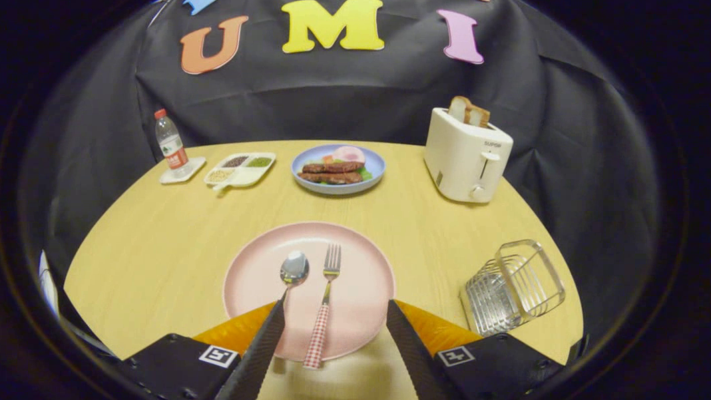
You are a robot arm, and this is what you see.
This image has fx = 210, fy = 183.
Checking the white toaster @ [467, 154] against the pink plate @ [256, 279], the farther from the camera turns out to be the white toaster.
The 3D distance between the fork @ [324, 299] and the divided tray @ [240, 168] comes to 39 cm.
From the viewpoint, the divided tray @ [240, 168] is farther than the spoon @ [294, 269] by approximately 21 cm.
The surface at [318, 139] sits 72 cm from the camera.
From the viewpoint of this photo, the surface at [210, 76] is 52 cm away.
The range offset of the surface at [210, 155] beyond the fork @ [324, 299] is 34 cm.
